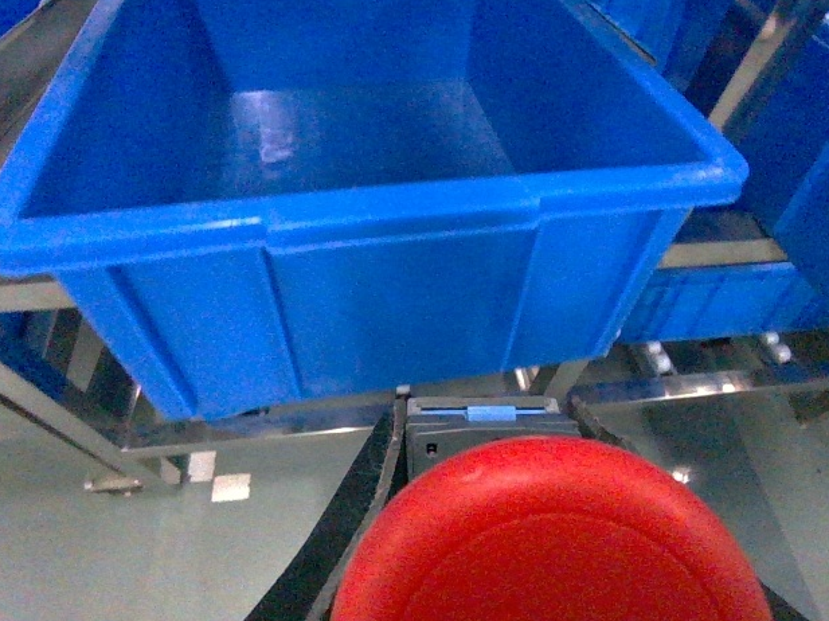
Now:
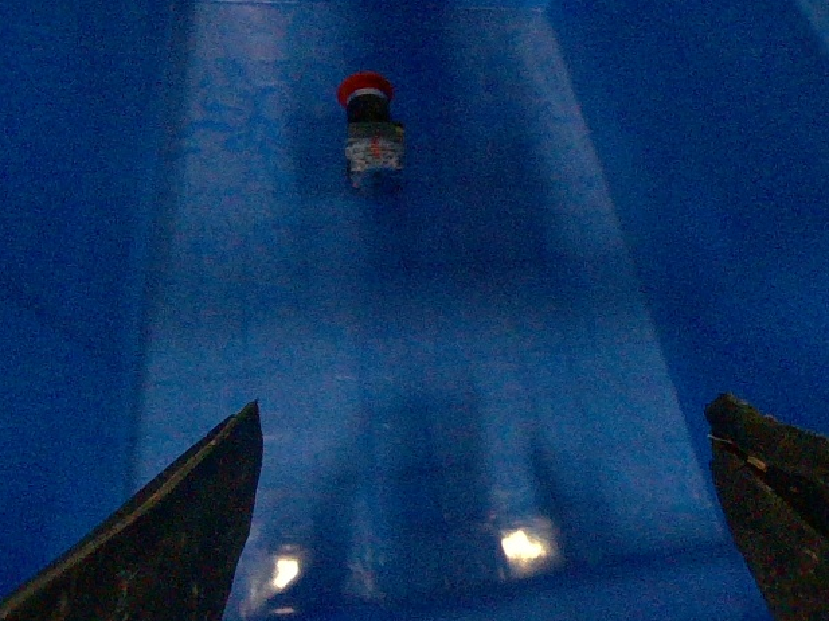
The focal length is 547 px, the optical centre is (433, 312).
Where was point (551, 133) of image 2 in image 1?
[473, 141]
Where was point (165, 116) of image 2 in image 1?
[210, 148]
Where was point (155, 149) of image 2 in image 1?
[202, 162]
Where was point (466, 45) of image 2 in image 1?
[414, 100]
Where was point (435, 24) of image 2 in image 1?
[392, 90]
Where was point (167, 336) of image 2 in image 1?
hidden
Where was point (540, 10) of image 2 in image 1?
[469, 81]
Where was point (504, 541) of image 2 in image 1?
hidden
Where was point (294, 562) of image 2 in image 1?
hidden
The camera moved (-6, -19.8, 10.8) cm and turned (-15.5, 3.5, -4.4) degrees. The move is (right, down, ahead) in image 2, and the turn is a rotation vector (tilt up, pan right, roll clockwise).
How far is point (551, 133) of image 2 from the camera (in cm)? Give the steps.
Match in image 1: (473, 141)
Lens distortion: small
Corrected for the turn = (473, 141) rotated by (15.5, -3.5, 4.4) degrees = (463, -37)
Disparity in y = -37 - 133 = -170 px
Pixels from centre = -37 - 312 = -349 px
Depth = (focal length × move down - pixels from centre × move ahead) / disparity = (547 × (-19.8) - (-349) × 10.8) / (-170) = (-10830.6 - (-3769.2)) / (-170) = -7061.4 / (-170) = 41.5 cm
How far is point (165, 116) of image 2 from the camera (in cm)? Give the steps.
Match in image 1: (210, 148)
Lens distortion: small
Corrected for the turn = (210, 148) rotated by (15.5, -3.5, 4.4) degrees = (157, -63)
Disparity in y = -63 - 116 = -179 px
Pixels from centre = -63 - 312 = -375 px
Depth = (focal length × move down - pixels from centre × move ahead) / disparity = (547 × (-19.8) - (-375) × 10.8) / (-179) = (-10830.6 - (-4050)) / (-179) = -6780.6 / (-179) = 37.9 cm
